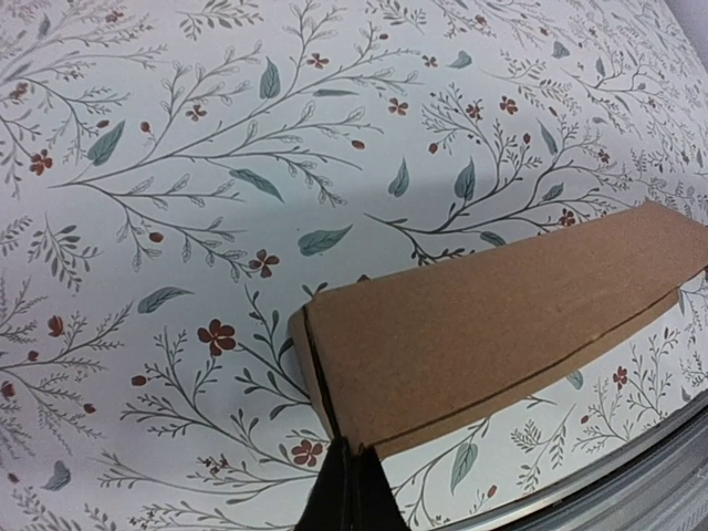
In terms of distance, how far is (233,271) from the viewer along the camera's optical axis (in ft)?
0.633

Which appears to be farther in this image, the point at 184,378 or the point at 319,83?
the point at 319,83

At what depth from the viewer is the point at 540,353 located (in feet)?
0.344

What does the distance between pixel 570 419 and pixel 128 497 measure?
0.928 ft

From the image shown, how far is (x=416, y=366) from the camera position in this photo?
105 mm

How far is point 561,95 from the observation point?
272mm

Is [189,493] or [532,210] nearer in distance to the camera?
[189,493]

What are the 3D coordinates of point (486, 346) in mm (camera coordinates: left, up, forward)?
(-42, -27, 109)

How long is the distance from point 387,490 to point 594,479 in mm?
260

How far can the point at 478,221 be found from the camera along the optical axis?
22.8 centimetres

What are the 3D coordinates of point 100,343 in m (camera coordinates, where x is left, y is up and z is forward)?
(0.135, -0.045, 0.170)

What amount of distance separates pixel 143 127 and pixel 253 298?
12.6 centimetres

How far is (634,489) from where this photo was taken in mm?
217

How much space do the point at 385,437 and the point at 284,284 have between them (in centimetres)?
12.2

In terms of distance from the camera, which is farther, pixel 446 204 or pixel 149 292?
pixel 446 204

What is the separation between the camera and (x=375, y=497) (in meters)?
0.067

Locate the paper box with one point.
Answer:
(498, 316)

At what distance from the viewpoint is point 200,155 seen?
20.1 cm
